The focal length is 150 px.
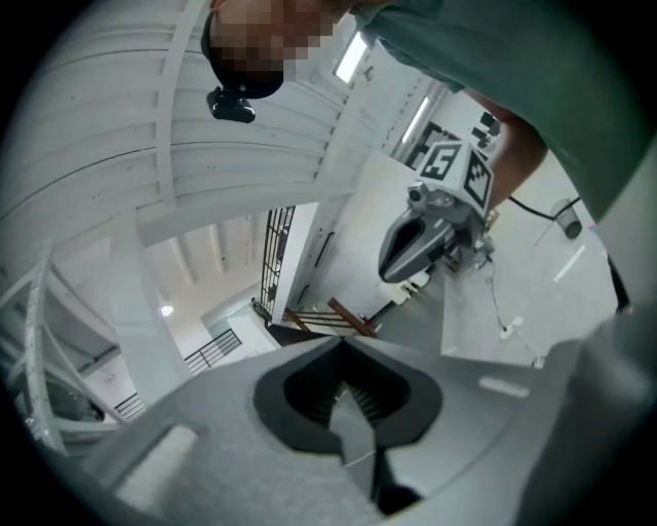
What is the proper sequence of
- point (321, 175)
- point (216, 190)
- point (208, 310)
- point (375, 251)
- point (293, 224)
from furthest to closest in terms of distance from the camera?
point (208, 310) → point (375, 251) → point (293, 224) → point (321, 175) → point (216, 190)

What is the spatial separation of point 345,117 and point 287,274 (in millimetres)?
4100

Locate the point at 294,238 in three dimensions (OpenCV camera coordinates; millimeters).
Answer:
(-930, -572, 3814)

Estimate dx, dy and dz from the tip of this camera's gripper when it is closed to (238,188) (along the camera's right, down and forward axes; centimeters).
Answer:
(-126.3, -104.7, 169.8)

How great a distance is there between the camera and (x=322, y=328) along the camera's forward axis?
207.92 inches

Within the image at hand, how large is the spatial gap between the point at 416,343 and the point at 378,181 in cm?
376.9

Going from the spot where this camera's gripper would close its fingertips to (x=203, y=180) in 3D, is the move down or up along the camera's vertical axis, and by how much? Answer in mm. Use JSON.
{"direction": "up", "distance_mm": 1002}

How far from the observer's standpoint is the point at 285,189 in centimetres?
231.7

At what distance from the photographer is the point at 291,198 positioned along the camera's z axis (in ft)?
7.925

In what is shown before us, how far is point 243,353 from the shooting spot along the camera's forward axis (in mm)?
5258

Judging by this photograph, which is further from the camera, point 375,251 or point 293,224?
point 375,251

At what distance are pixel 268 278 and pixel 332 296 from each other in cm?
260.0

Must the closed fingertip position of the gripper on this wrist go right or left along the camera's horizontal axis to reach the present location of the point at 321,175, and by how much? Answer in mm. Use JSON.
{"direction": "left", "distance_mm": 193}

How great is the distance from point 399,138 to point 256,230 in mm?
6721

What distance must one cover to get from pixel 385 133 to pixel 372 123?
916 millimetres

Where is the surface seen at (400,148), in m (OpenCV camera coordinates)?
(2.437, -3.953, 4.425)

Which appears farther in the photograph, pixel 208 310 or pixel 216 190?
pixel 208 310

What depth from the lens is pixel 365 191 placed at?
396.9 cm

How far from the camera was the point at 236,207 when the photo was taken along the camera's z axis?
173.5 centimetres

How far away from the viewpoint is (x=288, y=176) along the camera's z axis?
2.375m

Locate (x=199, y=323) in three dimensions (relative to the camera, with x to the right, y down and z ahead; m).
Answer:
(-5.847, 2.750, 5.400)

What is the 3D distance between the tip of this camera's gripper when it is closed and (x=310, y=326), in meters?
5.999

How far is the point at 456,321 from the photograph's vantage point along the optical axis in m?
1.905

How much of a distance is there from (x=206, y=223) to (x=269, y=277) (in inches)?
175.69

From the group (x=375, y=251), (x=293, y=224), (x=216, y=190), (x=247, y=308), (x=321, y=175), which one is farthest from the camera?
(x=247, y=308)

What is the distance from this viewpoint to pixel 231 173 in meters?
1.602
